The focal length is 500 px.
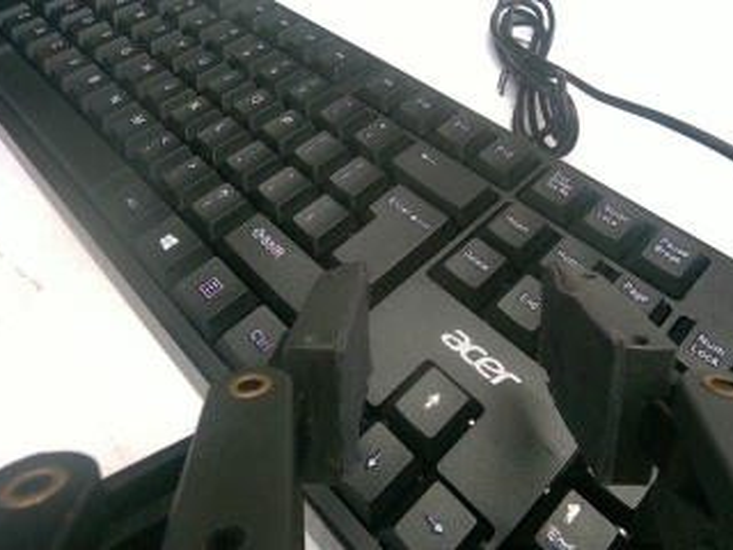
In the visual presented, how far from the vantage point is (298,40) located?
0.213 metres

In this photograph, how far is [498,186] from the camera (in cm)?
15.9

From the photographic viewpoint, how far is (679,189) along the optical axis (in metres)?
0.176

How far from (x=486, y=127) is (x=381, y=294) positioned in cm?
7.4

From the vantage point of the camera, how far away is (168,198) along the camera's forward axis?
172 mm

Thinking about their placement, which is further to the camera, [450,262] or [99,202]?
[99,202]

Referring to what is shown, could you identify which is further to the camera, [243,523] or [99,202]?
[99,202]

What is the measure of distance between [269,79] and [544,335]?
149mm

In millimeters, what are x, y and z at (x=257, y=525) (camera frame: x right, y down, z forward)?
(-10, 24, 50)

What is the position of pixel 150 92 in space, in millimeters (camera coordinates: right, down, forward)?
(-83, -71, 201)

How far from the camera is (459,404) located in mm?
118

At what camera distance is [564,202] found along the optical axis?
146 millimetres

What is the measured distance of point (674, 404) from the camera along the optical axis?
6.4 cm

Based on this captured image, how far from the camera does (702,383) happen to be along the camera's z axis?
0.062 m

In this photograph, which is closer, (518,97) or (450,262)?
(450,262)

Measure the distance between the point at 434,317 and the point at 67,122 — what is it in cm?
16.2

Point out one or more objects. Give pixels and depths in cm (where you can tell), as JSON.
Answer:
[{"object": "keyboard", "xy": [273, 150], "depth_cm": 18.0}, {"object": "cable", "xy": [546, 95]}]

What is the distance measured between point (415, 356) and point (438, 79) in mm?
151
